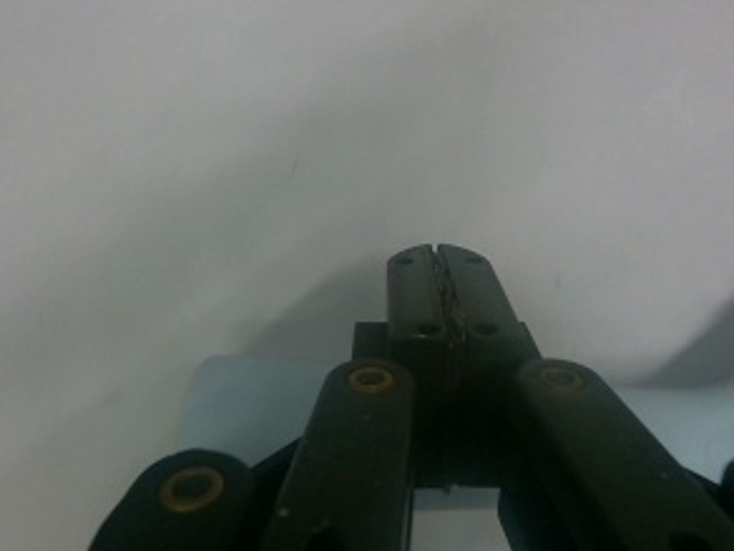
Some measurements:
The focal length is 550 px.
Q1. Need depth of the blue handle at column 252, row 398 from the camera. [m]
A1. approx. 0.099 m

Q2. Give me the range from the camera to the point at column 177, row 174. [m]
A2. approx. 0.130 m

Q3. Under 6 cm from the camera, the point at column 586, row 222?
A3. no

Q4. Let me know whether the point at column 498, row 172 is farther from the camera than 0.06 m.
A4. yes

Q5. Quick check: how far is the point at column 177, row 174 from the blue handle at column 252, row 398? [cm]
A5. approx. 6.1 cm

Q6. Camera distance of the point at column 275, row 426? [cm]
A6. approx. 9.8 cm

